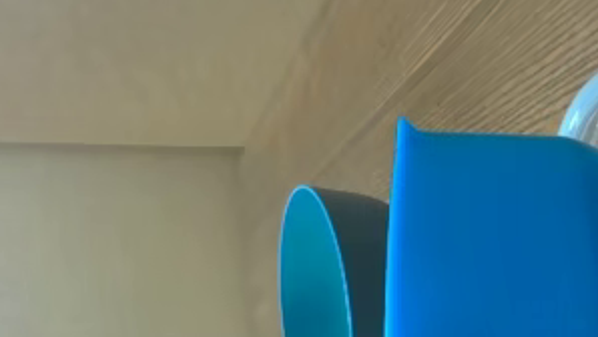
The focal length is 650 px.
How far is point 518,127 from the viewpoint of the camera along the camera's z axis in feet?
1.175

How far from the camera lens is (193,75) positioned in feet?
2.878

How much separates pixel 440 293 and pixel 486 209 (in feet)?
0.060

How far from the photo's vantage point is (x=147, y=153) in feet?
4.057

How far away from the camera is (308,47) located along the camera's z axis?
0.779 meters

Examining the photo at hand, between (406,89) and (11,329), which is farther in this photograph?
(11,329)

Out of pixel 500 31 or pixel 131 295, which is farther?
pixel 131 295

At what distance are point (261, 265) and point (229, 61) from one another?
0.378 m

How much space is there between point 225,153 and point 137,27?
1.764 ft

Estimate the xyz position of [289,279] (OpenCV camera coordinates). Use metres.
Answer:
(-0.005, 0.083, 0.488)

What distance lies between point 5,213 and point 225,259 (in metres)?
0.370

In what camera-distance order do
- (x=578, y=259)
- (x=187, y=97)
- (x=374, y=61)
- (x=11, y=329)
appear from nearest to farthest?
(x=578, y=259) < (x=374, y=61) < (x=187, y=97) < (x=11, y=329)

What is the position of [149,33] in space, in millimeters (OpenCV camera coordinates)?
(-158, -146, 749)

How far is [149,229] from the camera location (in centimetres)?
121.5

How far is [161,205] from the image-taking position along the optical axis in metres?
1.227

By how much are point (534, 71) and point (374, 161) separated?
249mm

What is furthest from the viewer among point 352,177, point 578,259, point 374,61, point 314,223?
point 352,177

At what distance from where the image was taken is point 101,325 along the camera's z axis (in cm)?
116.9

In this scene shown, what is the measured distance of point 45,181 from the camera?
1.189m

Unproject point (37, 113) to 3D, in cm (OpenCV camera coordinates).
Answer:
(-34.8, -7.3, 94.9)

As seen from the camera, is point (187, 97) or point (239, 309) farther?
point (239, 309)

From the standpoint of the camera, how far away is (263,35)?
77.9 centimetres

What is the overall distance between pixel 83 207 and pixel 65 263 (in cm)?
10.0
